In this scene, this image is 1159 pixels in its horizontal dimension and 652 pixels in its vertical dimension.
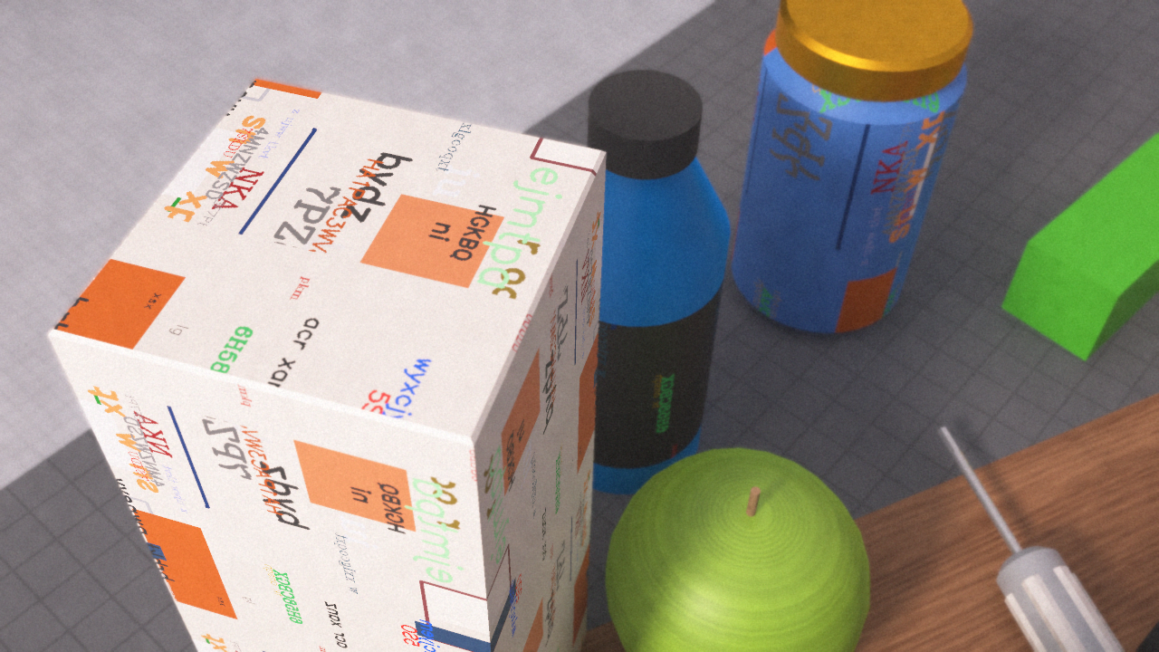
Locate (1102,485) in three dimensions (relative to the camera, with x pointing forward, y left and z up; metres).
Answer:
(0.404, -0.177, -0.054)

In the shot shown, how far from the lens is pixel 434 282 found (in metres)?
0.199

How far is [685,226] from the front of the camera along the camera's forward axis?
323 millimetres

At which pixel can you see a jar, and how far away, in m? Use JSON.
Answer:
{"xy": [846, 155], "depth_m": 0.380}

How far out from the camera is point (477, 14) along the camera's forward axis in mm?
1754

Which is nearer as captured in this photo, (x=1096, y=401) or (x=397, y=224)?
(x=397, y=224)

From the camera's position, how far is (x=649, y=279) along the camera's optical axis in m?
0.325

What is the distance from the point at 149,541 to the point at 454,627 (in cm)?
6.4

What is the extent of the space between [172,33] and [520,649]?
1635 mm

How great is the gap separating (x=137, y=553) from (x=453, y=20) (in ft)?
4.785

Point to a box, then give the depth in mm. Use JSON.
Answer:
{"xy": [357, 379], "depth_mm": 185}

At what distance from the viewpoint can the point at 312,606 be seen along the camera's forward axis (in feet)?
0.772

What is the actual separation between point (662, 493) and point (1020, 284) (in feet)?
0.643

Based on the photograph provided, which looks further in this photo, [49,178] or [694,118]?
[49,178]

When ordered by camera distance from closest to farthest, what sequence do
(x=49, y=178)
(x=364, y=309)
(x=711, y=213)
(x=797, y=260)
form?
(x=364, y=309) → (x=711, y=213) → (x=797, y=260) → (x=49, y=178)

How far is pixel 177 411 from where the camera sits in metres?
0.196

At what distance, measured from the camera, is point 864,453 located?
41.3 centimetres

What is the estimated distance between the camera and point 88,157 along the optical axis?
1.528 metres

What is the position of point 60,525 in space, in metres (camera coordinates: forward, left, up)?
(0.388, 0.169, -0.065)
